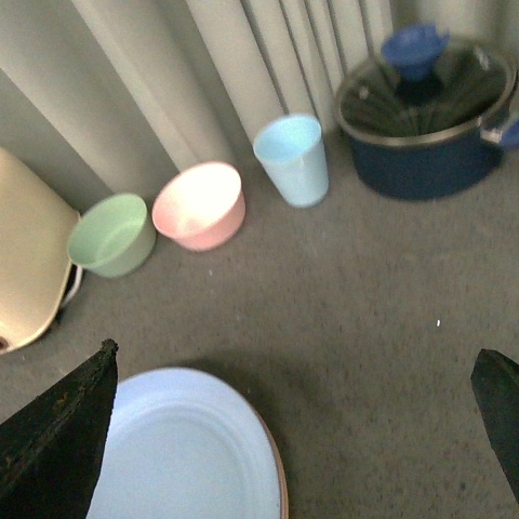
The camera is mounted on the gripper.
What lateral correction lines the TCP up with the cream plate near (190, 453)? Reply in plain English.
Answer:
6.1 cm to the left, approximately.
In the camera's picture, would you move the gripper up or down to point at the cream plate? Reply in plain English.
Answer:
Down, as the camera sees it.
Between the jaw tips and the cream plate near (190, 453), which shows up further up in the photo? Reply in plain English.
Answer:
In the photo, the jaw tips appear further up.
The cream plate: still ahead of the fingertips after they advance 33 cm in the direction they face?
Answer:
no
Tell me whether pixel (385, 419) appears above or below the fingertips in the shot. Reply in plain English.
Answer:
Pixel (385, 419) appears below the fingertips in the shot.
